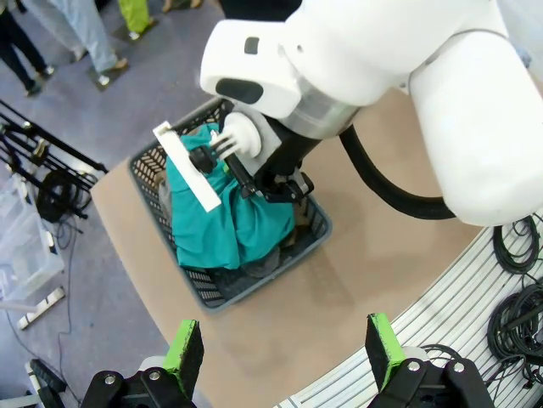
Query: Nearer to camera: point column 68, row 259, or point column 109, row 130? Answer in JSON.
Result: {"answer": "point column 68, row 259"}
Query: What depth would a depth sensor at the camera report for point column 48, row 65, in meters? Answer in JSON.
Result: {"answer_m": 2.09}
Query: Please tell me the depth of point column 328, row 384 as seen from the camera. In meters, please. Answer in JSON.
Result: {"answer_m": 0.58}
Query: how much further is point column 316, row 224 than point column 355, row 151 from the cam
In meters, please. Answer in JSON.
Result: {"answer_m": 0.21}
Query: Given 4 m, is point column 37, row 112 nearer the camera than that? Answer in JSON.
Result: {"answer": true}
Query: Determine the distance from point column 37, row 112 to point column 328, row 384. In meters, please. Answer in JSON.
Result: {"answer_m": 2.68}
